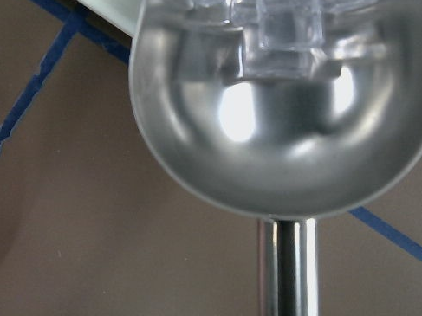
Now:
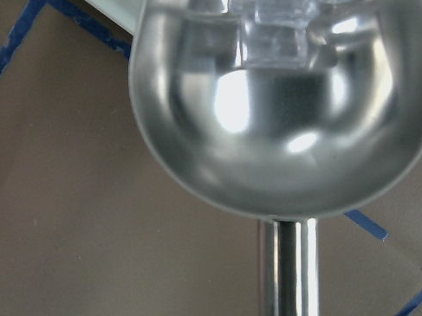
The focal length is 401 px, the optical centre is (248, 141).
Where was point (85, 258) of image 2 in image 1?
[109, 293]
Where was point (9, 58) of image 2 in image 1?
[39, 86]
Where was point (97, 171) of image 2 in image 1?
[123, 197]
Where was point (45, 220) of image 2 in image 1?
[69, 251]
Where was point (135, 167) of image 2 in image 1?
[161, 191]
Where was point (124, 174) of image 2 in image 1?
[150, 199]
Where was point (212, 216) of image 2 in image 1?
[242, 242]
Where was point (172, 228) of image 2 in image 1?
[199, 257]
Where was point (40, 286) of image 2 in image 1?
out of view
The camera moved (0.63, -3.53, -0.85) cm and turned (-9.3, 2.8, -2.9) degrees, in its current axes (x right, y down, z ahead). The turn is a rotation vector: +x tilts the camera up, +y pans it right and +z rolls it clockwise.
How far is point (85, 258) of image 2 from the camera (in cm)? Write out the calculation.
In image 1: (109, 293)
Lens distortion: small
Corrected for the turn = (109, 293) rotated by (9.3, -2.8, 2.9) degrees = (88, 217)
Shift in y = 217 − 258 = -41 px
Pixels from centre = 217 − 141 = 76 px
Depth = (focal length × move down − pixels from centre × move ahead) / shift = (401 × (-3.53) − 76 × (-0.85)) / (-41) = (-1415.53 − (-64.6)) / (-41) = -1350.93 / (-41) = 32.9 cm
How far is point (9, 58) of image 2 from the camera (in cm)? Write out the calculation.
In image 1: (39, 86)
Lens distortion: small
Corrected for the turn = (39, 86) rotated by (9.3, -2.8, 2.9) degrees = (9, 3)
Shift in y = 3 − 58 = -55 px
Pixels from centre = 3 − 141 = -138 px
Depth = (focal length × move down − pixels from centre × move ahead) / shift = (401 × (-3.53) − (-138) × (-0.85)) / (-55) = (-1415.53 − 117.3) / (-55) = -1532.83 / (-55) = 27.9 cm
